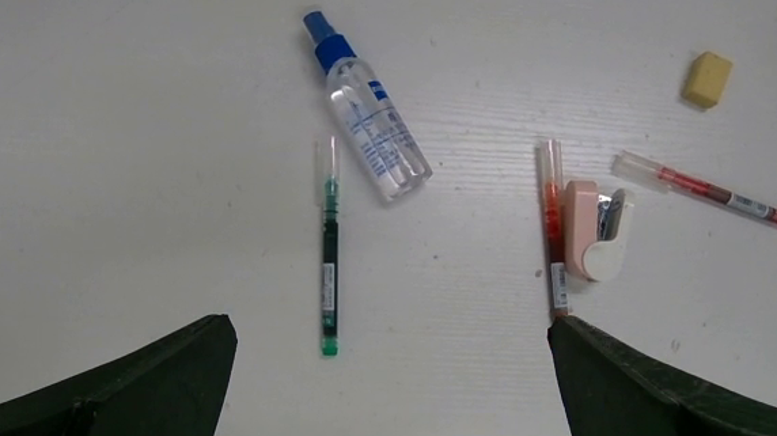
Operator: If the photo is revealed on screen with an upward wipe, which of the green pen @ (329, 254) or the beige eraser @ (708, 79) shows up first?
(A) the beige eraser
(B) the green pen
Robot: (B) the green pen
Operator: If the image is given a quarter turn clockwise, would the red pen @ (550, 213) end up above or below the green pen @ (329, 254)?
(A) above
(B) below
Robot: (B) below
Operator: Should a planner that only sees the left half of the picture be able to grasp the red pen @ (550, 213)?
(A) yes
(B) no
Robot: (B) no
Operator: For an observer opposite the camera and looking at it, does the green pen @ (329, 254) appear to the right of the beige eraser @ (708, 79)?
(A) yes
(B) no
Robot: (A) yes
